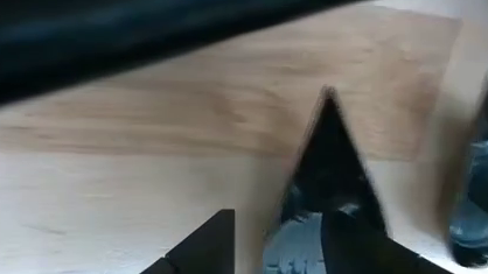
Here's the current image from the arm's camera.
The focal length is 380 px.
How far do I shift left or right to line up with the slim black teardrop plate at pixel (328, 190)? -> right by 0.013 meters
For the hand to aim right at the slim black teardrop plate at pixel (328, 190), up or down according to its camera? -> up
